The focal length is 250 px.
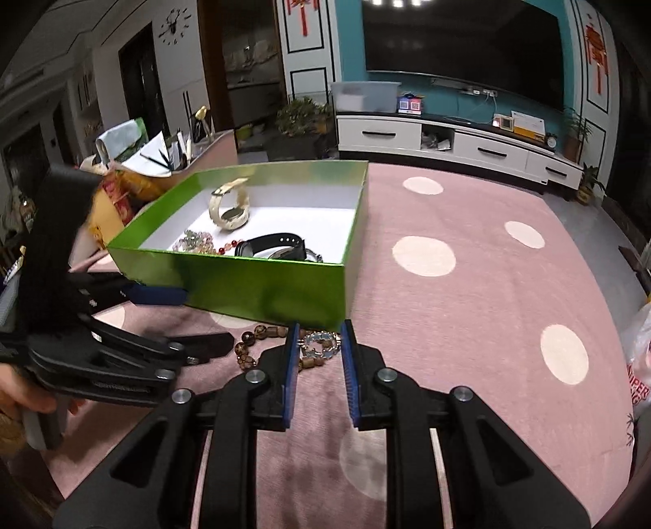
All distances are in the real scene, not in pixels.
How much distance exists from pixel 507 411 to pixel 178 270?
28.9cm

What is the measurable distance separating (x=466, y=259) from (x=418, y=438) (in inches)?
9.72

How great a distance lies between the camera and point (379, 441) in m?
0.129

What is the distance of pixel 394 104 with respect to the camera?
4.650 ft

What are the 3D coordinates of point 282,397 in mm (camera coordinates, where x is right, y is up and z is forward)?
(-13, -43, 73)

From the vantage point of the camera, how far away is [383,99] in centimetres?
141.0

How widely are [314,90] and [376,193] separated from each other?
74.22 inches

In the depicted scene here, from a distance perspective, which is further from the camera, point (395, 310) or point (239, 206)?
point (239, 206)

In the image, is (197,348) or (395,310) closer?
(197,348)

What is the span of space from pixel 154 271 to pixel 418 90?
206.6 centimetres

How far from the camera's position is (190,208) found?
14.00 inches

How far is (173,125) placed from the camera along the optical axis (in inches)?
91.25

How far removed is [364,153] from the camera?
172.2cm

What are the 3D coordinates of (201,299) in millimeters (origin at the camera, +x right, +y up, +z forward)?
(-111, -32, 212)

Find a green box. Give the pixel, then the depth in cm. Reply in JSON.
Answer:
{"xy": [260, 285], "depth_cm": 17.5}

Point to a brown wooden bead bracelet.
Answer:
(243,351)

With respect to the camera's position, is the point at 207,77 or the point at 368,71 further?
the point at 207,77

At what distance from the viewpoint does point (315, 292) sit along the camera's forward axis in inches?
6.59

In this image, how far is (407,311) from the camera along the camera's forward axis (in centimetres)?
20.7
